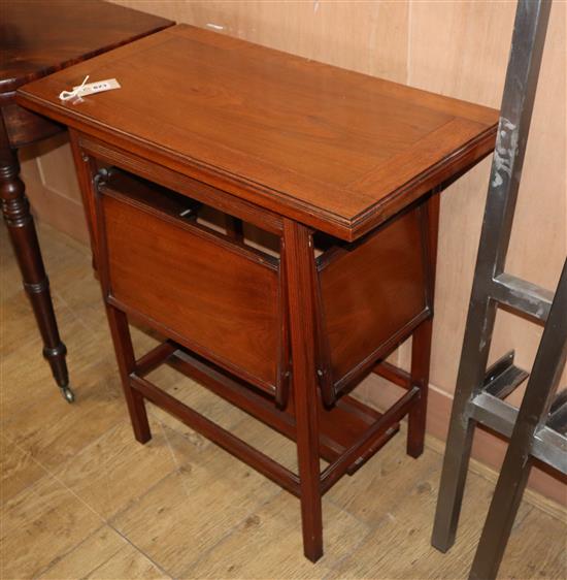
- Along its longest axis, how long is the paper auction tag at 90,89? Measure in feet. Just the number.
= 0.3
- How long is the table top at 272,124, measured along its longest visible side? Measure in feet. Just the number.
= 2.3
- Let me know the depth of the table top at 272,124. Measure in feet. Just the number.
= 6.2
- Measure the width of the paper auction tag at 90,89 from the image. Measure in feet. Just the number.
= 0.1
